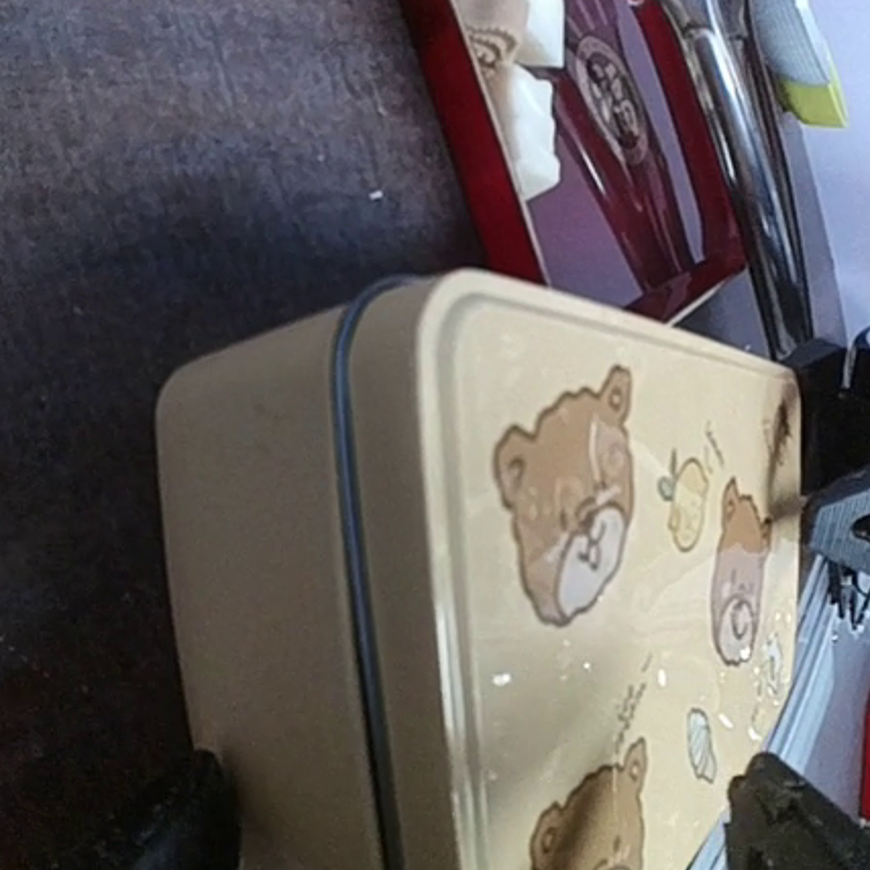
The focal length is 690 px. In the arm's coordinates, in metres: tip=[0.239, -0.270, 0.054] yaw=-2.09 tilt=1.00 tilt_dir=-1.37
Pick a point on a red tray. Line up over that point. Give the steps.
Red tray: pixel (636, 229)
Where the gripper would land: (483, 797)
Gap right in the image ~ 0.139 m
Gap up in the image ~ 0.159 m
Image right, in the arm's axes = (cos(yaw), sin(yaw)) = (cos(-2.09), sin(-2.09)) = (-0.496, -0.868)
Image up, in the arm's axes = (-sin(yaw), cos(yaw)) = (0.868, -0.496)
Move = gap right * image right + gap up * image up = 0.139 * (-0.496, -0.868) + 0.159 * (0.868, -0.496) = (0.069, -0.200) m
New position = tip + move = (0.239, -0.270) + (0.069, -0.200) = (0.308, -0.470) m
Distance to move = sqrt(0.069**2 + (-0.200)**2) = 0.212 m
Lined up before the move (within 0.02 m)? 0.212 >= 0.02, so no
